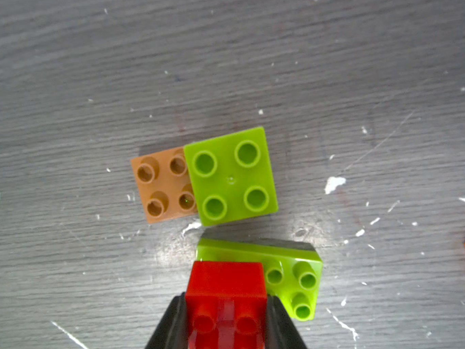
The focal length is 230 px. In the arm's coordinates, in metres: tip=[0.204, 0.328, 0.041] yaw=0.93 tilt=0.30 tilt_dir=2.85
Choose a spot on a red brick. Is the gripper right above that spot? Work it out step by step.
Red brick: pixel (226, 278)
Spot straight below the gripper: (235, 306)
Gap right in the picture: about -0.004 m
Gap up in the picture: about 0.011 m
Picture right, in the arm's axes = (cos(yaw), sin(yaw)) = (cos(0.93), sin(0.93)) = (0.598, 0.802)
Picture up, in the arm's axes = (-sin(yaw), cos(yaw)) = (-0.802, 0.598)
Move = gap right * picture right + gap up * picture up = -0.004 * (0.598, 0.802) + 0.011 * (-0.802, 0.598) = (-0.011, 0.003) m
Goal = tip + move = (0.204, 0.328) + (-0.011, 0.003) = (0.193, 0.331) m
Length of the move = sqrt((-0.011)^2 + 0.003^2) = 0.011 m
Lined up (within 0.02 m)? 0.011 < 0.02, so yes
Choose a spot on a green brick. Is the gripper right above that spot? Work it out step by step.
Green brick: pixel (290, 271)
Spot straight below the gripper: (235, 306)
Gap right in the picture: about 0.024 m
Gap up in the picture: about 0.006 m
Picture right, in the arm's axes = (cos(yaw), sin(yaw)) = (cos(0.93), sin(0.93)) = (0.598, 0.802)
Picture up, in the arm's axes = (-sin(yaw), cos(yaw)) = (-0.802, 0.598)
Move = gap right * picture right + gap up * picture up = 0.024 * (0.598, 0.802) + 0.006 * (-0.802, 0.598) = (0.010, 0.023) m
Goal = tip + move = (0.204, 0.328) + (0.010, 0.023) = (0.214, 0.351) m
Length of the move = sqrt(0.010^2 + 0.023^2) = 0.025 m
Lined up (within 0.02 m)? 0.025 >= 0.02, so no
